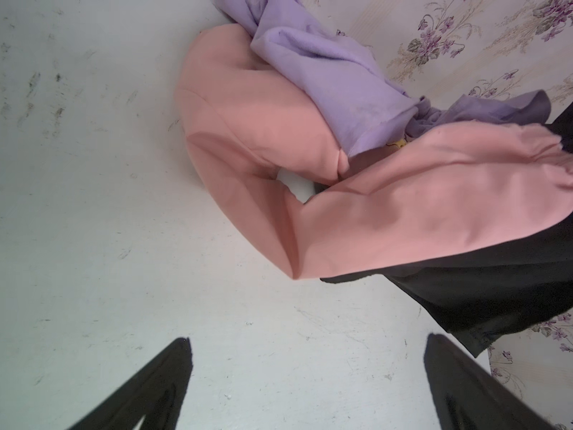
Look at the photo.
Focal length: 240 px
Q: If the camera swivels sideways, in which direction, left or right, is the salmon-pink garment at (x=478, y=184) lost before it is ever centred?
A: left
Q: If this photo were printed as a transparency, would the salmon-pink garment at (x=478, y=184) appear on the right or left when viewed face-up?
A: right
